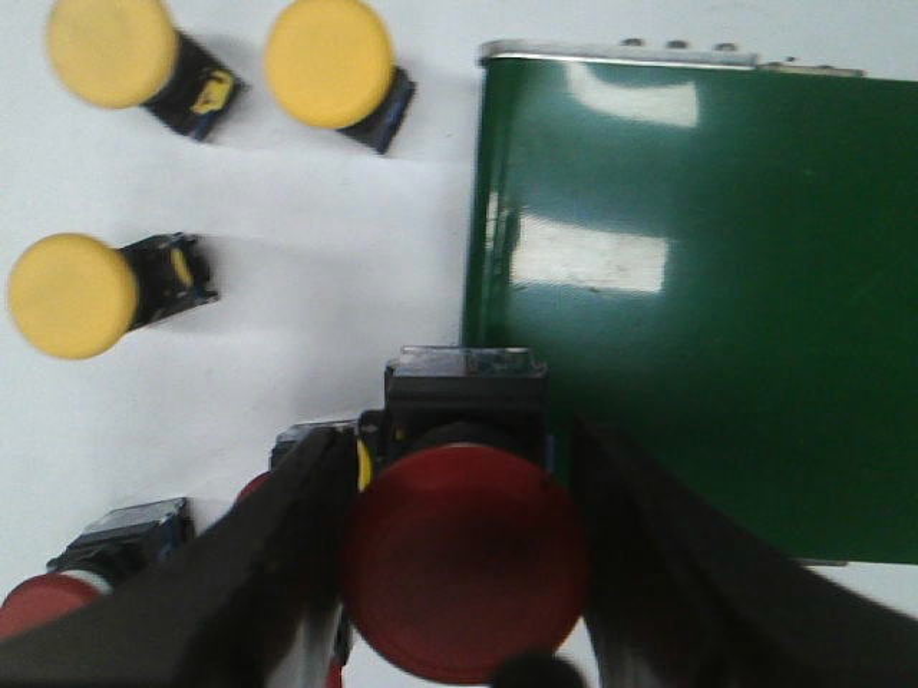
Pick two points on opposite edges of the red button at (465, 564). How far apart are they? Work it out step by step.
Physical size ≈ 3.7 cm
Edge pixels: (342, 564), (587, 564)
Size in pixels = 587 − 342 = 245 px
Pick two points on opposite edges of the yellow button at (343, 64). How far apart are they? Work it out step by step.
Physical size ≈ 3.7 cm
Edge pixels: (266, 64), (393, 64)
Size in pixels = 393 − 266 = 127 px
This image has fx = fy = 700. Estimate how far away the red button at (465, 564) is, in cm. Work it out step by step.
Depth = focal length × physical size ÷ size in pixels = 700 × 3.7 ÷ 245 = 10.6 cm
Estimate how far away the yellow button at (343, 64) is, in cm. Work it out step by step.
Depth = focal length × physical size ÷ size in pixels = 700 × 3.7 ÷ 127 = 20.4 cm
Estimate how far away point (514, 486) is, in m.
0.10
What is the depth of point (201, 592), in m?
0.07
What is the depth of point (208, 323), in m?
0.29
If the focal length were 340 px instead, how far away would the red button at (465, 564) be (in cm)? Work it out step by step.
Depth = focal length × physical size ÷ size in pixels = 340 × 3.7 ÷ 245 = 5.1 cm
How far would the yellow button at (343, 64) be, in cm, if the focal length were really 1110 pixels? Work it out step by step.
Depth = focal length × physical size ÷ size in pixels = 1110 × 3.7 ÷ 127 = 32.3 cm
